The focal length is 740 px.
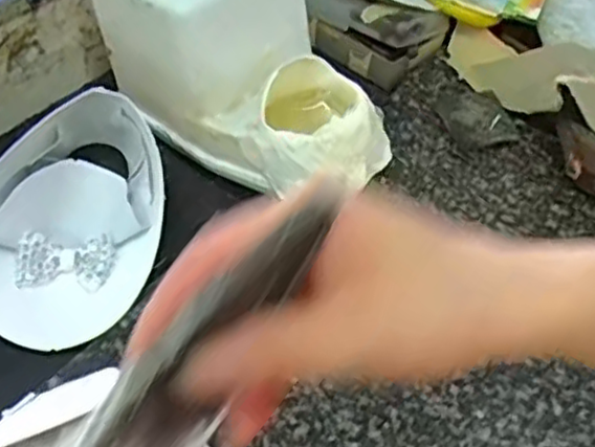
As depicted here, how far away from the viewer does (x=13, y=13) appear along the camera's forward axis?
498mm

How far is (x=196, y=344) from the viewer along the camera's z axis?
228mm

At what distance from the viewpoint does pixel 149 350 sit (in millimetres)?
224

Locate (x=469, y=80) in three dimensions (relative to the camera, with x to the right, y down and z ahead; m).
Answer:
(0.135, -0.112, 0.575)

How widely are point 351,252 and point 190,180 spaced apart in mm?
303

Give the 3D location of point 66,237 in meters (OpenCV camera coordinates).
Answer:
(-0.142, 0.008, 0.455)

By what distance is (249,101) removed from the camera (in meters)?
0.488

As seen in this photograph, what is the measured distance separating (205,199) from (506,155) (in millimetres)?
211

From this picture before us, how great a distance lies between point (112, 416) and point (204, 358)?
0.105 feet

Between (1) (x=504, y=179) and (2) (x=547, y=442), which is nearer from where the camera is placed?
(2) (x=547, y=442)

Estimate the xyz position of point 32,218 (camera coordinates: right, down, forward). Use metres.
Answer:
(-0.162, -0.003, 0.454)

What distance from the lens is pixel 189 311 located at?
223 millimetres

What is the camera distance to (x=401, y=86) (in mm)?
568

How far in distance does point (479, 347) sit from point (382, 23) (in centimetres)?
36.7

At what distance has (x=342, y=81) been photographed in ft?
1.597

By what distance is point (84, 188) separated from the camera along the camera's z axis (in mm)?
468

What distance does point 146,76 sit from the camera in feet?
1.644

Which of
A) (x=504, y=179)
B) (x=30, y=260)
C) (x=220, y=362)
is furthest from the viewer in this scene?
(x=504, y=179)

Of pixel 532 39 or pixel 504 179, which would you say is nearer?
pixel 504 179

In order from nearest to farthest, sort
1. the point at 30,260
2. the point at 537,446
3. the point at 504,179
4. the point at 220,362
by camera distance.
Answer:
the point at 220,362 < the point at 537,446 < the point at 30,260 < the point at 504,179

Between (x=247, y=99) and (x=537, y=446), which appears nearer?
(x=537, y=446)

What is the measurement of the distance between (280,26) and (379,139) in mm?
98

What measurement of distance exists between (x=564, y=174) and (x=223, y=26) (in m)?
0.247
